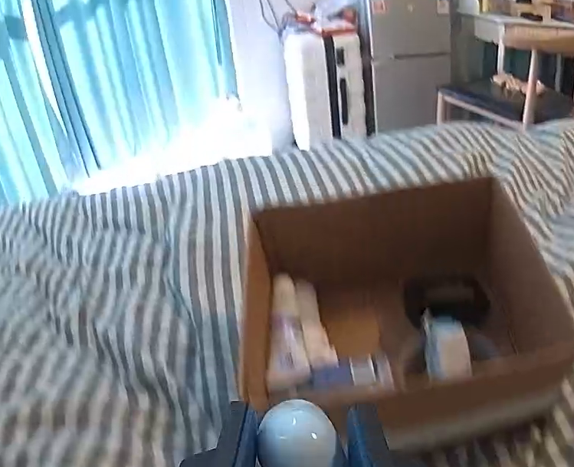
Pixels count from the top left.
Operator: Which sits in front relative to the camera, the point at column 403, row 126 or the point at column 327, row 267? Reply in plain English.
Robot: That's the point at column 327, row 267.
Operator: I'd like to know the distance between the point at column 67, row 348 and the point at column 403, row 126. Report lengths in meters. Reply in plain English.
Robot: My estimate is 1.93 m.
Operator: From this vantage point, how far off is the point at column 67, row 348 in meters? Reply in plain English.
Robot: About 0.39 m from the camera.
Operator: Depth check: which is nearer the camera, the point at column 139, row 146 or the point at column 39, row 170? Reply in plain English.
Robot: The point at column 39, row 170 sits closer.
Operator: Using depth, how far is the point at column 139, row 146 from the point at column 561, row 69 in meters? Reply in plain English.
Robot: About 2.39 m, straight-line.
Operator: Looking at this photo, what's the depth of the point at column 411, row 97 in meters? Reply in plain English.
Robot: The camera is 2.01 m from the point at column 411, row 97.
